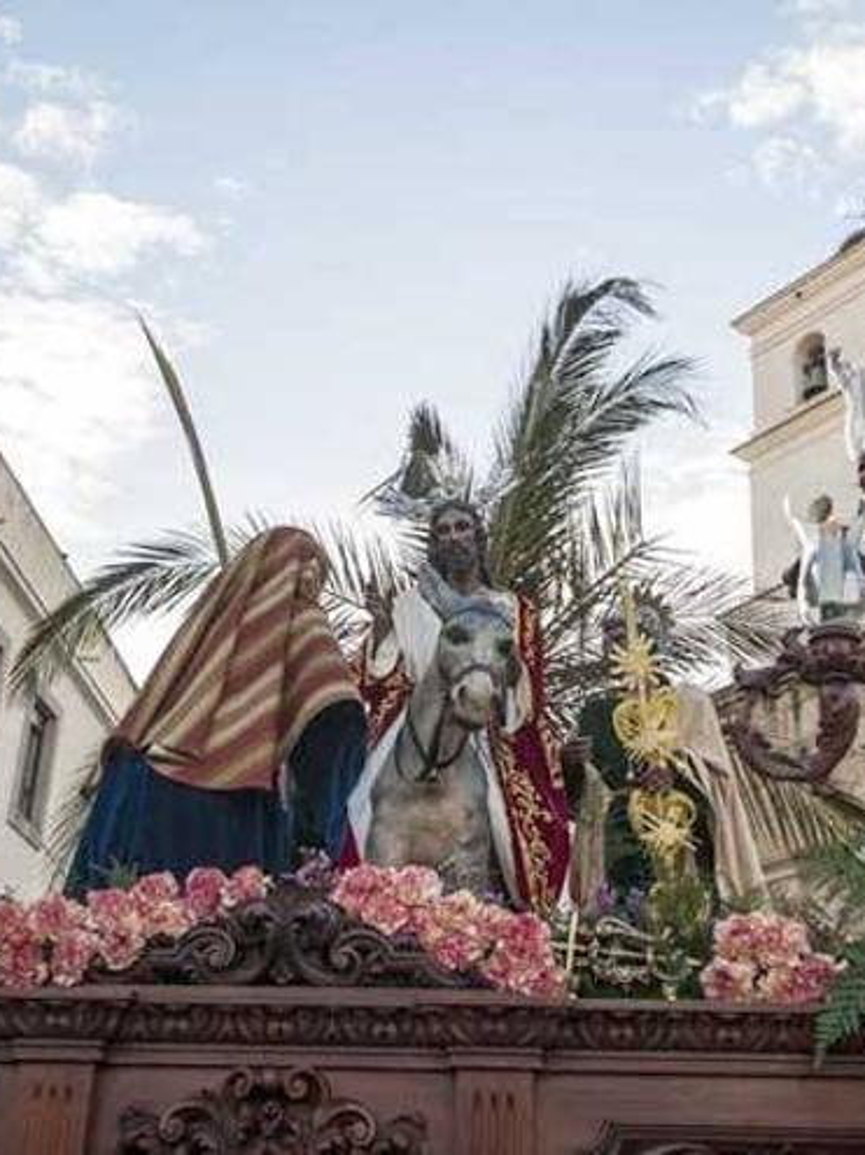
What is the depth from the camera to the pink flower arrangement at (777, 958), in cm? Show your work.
Edge pixels: (702, 968), (837, 968)
Real span across the view ≈ 33.3 cm
Apparent span = 837 - 702 = 135 px
Focal length ≈ 1360 px
Distance from the camera = focal length × real span / apparent span = 1360 × 33.3 / 135 = 335.5 cm
